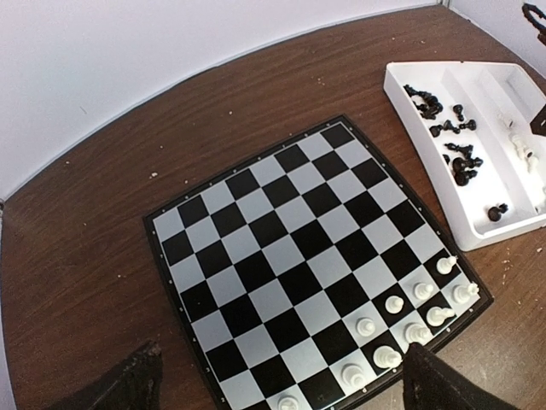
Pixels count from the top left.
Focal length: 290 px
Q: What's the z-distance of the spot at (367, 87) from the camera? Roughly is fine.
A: about 39cm
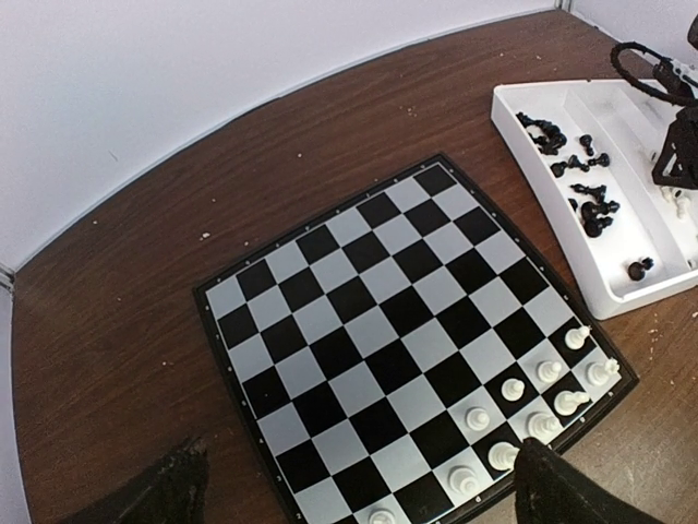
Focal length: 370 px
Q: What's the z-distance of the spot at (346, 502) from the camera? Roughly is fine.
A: about 22cm
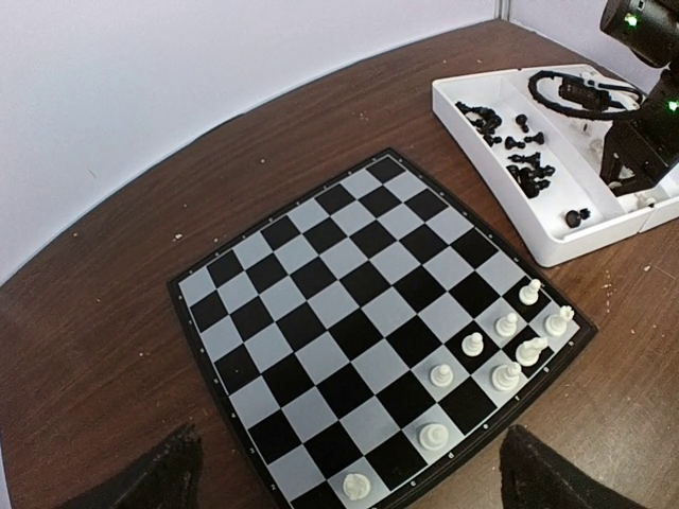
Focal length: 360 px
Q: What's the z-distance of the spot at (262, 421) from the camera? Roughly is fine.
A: about 24cm
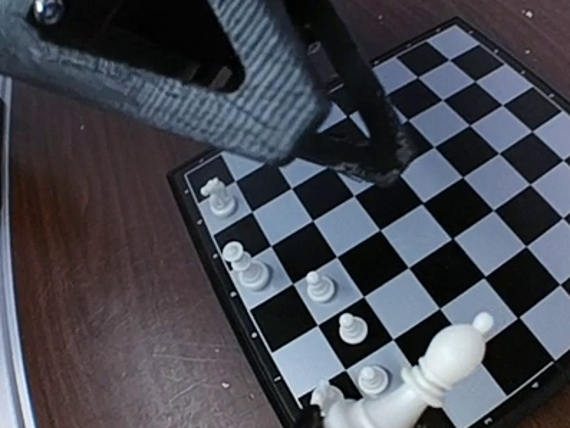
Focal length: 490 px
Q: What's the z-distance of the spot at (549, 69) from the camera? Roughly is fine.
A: about 34cm
